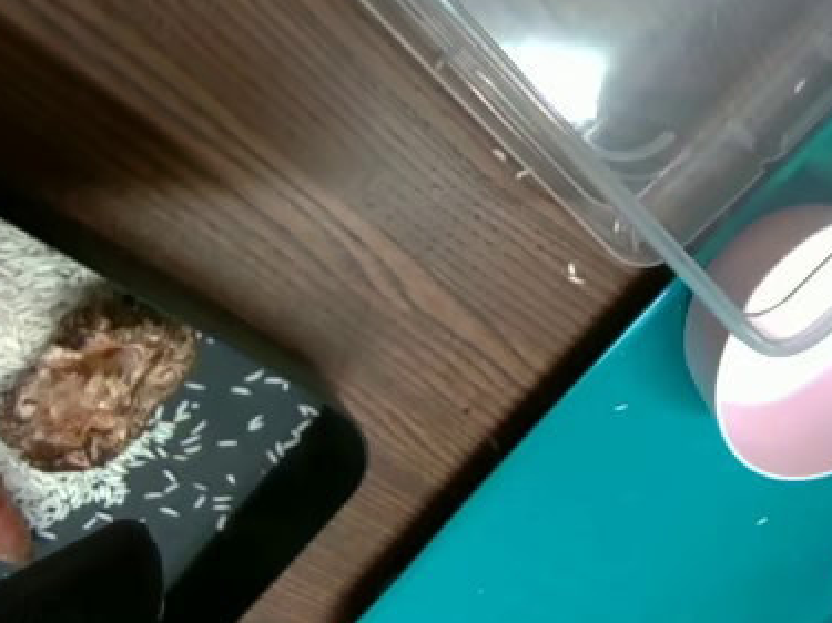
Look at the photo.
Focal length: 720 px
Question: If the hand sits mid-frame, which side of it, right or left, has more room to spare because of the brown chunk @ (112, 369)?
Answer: right

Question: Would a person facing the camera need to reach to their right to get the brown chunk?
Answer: yes

